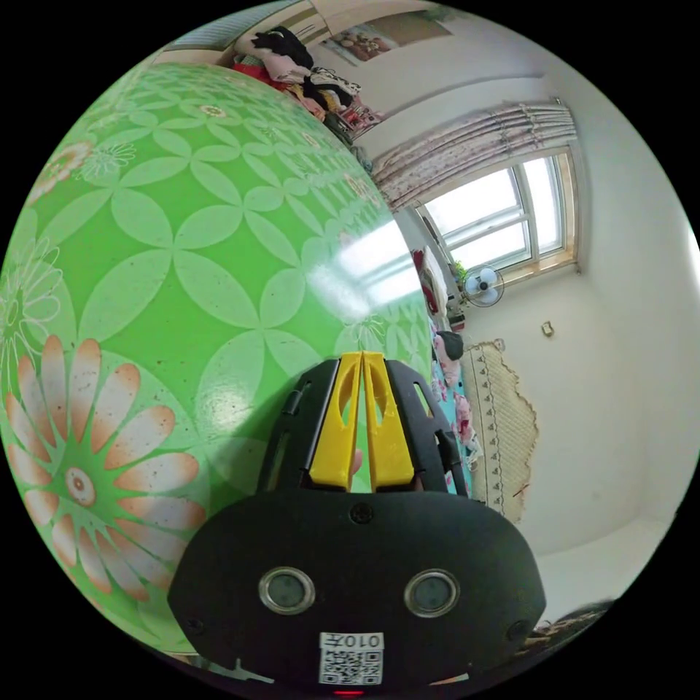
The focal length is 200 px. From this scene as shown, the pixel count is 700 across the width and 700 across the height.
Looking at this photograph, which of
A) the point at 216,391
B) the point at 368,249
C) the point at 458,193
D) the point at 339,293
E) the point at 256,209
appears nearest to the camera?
the point at 216,391

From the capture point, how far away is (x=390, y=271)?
0.41m

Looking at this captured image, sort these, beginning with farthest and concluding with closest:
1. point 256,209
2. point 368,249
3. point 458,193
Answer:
point 458,193 → point 368,249 → point 256,209

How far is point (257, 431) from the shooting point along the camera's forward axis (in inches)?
4.56

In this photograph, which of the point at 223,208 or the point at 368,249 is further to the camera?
the point at 368,249

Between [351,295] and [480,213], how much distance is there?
382.7 centimetres

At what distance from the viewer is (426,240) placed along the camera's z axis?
2.55 meters

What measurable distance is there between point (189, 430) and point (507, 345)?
4.06 meters

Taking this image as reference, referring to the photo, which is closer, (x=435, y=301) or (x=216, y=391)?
(x=216, y=391)

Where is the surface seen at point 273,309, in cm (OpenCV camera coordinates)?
(-6.1, -3.7, 15.0)

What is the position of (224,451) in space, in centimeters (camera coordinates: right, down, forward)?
(-7.3, 5.5, 9.7)

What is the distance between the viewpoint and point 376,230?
0.43 meters

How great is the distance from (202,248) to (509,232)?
14.276 ft

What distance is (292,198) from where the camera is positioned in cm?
20.5

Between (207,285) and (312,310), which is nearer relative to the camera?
(207,285)

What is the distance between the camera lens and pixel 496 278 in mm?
2605

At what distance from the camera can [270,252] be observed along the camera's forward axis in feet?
0.52

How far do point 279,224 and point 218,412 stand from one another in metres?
0.18

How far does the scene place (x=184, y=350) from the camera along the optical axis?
0.09 metres

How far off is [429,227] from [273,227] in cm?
316.2

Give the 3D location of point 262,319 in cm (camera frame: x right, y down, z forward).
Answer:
(-6.5, -2.7, 14.1)

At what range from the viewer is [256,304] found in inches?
5.45

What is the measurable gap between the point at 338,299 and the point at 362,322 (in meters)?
0.04
